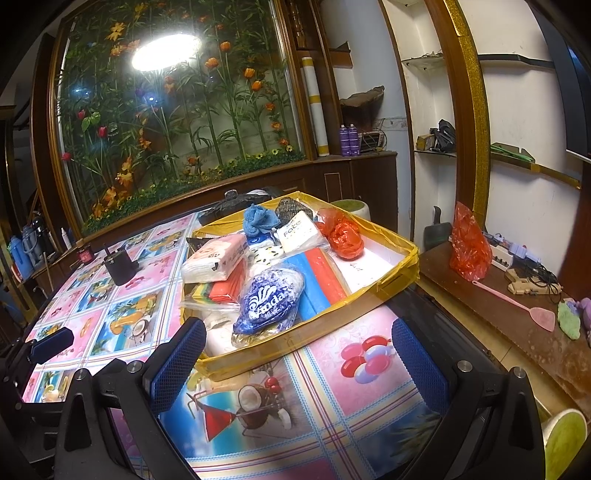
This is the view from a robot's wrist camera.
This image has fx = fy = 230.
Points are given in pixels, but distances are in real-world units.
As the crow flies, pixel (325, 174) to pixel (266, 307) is 142 centimeters.
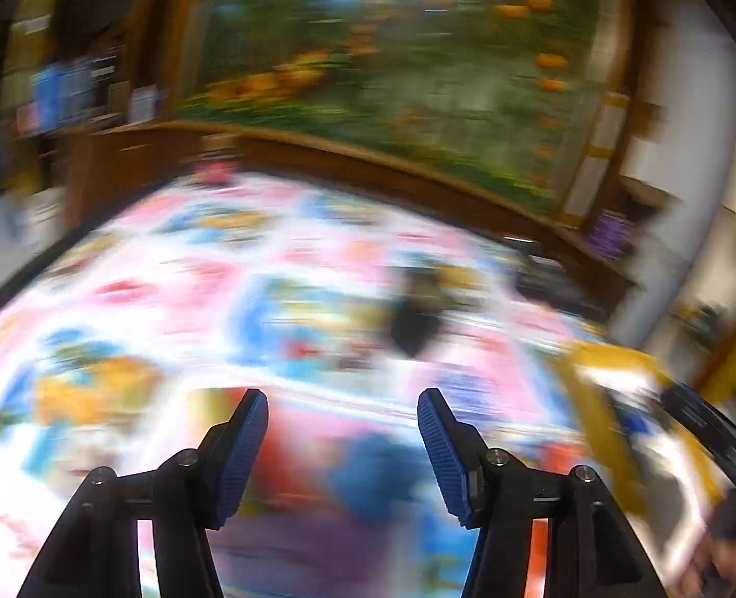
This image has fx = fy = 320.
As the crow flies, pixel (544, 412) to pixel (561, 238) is 126 centimeters.
